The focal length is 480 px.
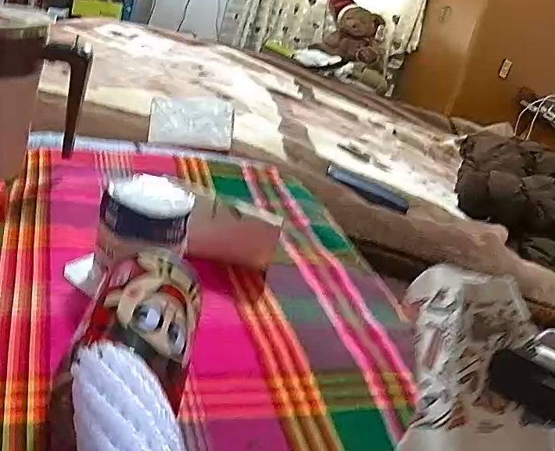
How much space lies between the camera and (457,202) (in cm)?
98.5

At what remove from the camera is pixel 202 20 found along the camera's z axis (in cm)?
250.8

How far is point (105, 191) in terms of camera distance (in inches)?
9.39

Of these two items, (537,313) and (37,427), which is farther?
(537,313)

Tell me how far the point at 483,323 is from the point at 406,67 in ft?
8.800

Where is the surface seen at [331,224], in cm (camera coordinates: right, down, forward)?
(5.0, -0.2, 44.2)

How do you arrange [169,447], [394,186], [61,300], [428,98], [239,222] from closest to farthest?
[169,447] → [61,300] → [239,222] → [394,186] → [428,98]

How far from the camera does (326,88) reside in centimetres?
168.9

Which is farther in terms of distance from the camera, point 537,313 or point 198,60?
point 198,60

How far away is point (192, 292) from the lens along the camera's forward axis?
20.6 cm

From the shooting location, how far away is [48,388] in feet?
0.599

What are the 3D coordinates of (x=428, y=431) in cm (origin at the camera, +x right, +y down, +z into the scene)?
(5.2, 6.1, 14.1)

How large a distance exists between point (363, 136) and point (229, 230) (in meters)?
0.980

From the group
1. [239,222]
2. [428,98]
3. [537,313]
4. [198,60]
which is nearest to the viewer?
[239,222]

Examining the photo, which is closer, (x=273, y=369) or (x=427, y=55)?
(x=273, y=369)

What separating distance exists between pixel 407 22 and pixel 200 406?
8.808 feet

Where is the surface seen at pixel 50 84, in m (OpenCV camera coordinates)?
(-0.360, -0.257, 0.733)

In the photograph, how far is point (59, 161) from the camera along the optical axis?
37.3cm

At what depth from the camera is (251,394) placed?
22.6cm

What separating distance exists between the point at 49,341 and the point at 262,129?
0.727 m

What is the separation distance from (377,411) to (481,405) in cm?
9.5

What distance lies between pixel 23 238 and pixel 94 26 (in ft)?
4.712

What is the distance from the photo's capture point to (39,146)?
38.9 centimetres
